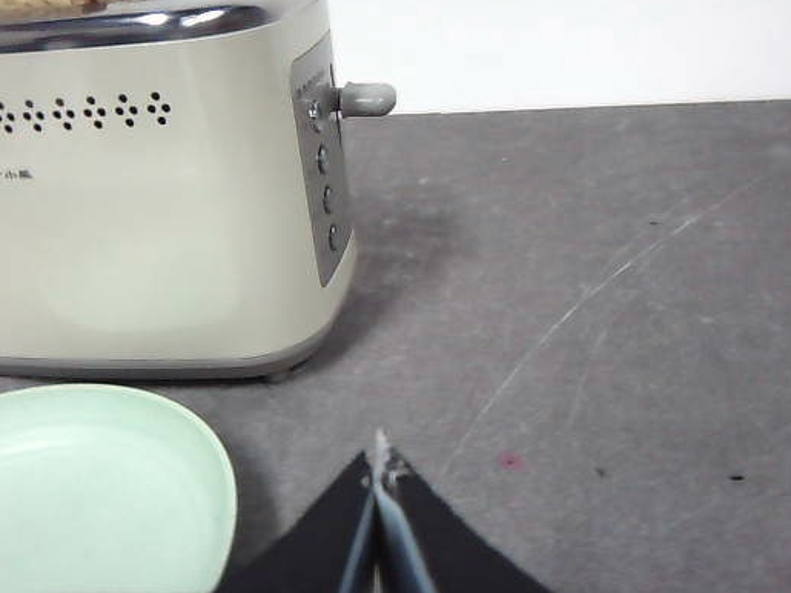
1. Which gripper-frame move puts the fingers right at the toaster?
11.4 centimetres to the left, 1.8 centimetres up and 18.7 centimetres forward.
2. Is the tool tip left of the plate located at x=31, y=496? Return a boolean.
False
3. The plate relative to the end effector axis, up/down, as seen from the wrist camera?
10.4 centimetres down.
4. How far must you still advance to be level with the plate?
14.2 centimetres.
